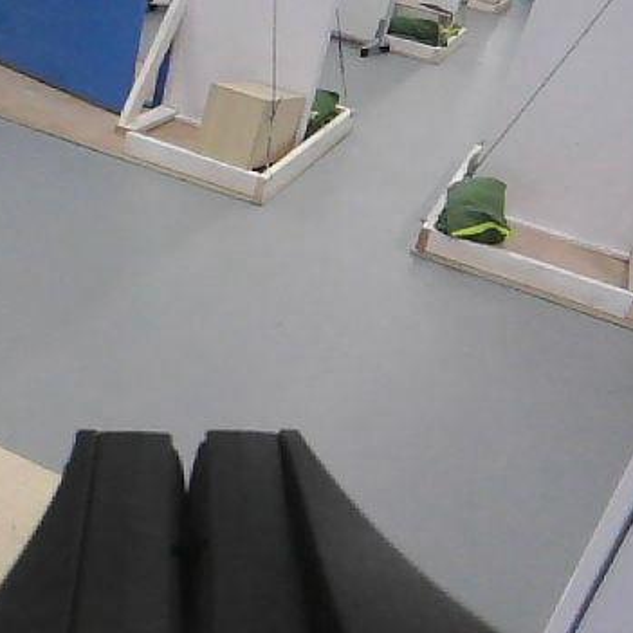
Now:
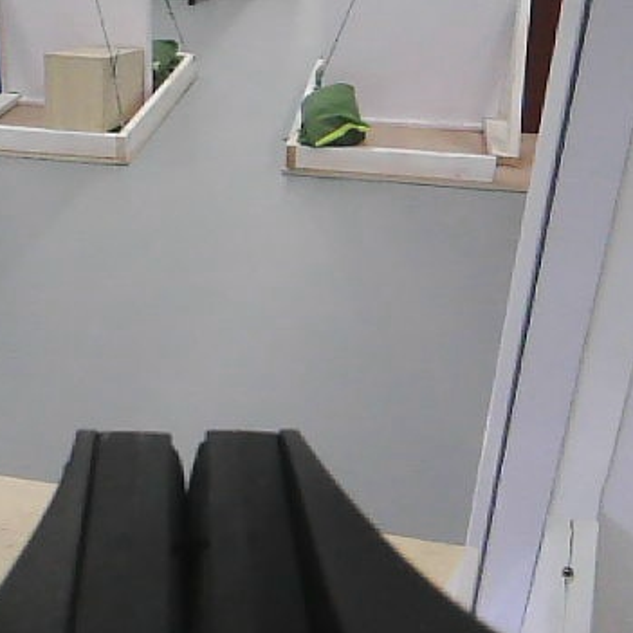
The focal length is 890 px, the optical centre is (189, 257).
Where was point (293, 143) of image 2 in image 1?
[429, 226]
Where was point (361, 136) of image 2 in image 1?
[500, 237]
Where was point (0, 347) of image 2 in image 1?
[102, 355]
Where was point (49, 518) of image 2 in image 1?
on the gripper
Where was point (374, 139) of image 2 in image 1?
[512, 243]
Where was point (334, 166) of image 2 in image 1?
[465, 260]
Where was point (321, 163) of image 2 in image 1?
[453, 253]
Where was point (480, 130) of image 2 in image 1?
[625, 260]
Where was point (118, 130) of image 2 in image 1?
[261, 170]
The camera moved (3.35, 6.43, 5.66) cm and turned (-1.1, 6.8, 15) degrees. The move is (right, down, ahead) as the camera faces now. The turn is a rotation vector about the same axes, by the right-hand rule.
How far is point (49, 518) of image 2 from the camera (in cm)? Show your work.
Match in image 1: it moves with the camera, so can't triangulate
Estimated depth: about 9.7 cm
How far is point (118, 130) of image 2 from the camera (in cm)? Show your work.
Match in image 1: (261, 170)
Lens distortion: small
Without the rotation = (261, 170) rotated by (1.1, -6.8, -15) degrees = (129, 151)
Shift in y = 151 - 130 = 21 px
Pixels from centre = 151 - 257 = -106 px
Depth = (focal length * move down - pixels from centre * move ahead) / shift = (890 * 6.43 - (-106) * 5.66) / 21 = (5722.7 - (-599.96)) / 21 = 6322.66 / 21 = 301.1 cm
